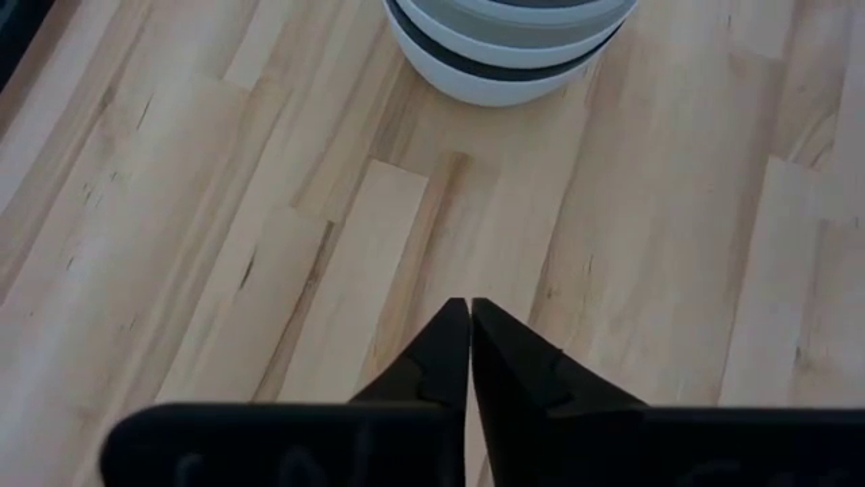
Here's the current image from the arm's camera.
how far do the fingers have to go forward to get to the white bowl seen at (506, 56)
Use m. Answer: 0.158 m.
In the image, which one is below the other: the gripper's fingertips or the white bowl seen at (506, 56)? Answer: The gripper's fingertips.
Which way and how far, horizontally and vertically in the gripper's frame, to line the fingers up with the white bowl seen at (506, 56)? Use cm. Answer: 2.7 cm to the right, 7.2 cm up.
